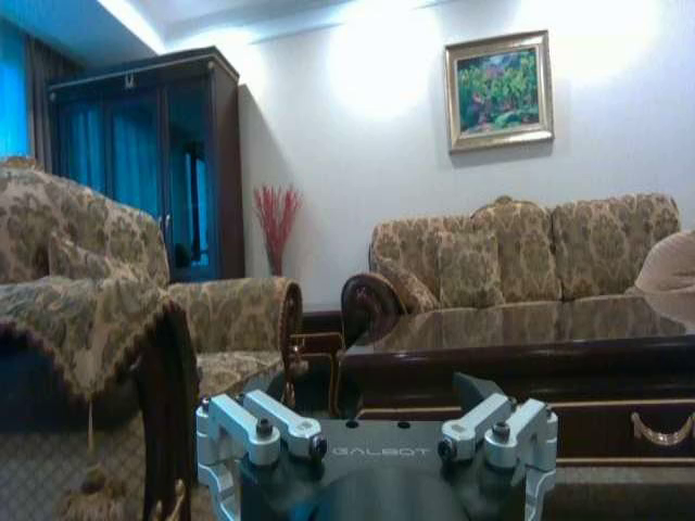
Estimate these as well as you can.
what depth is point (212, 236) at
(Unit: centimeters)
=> 279 cm or so.
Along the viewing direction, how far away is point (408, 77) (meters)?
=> Estimated at 2.95 m.
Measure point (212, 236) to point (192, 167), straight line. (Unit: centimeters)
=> ~46 cm
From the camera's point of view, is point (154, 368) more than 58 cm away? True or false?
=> True
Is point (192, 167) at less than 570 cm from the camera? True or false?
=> True
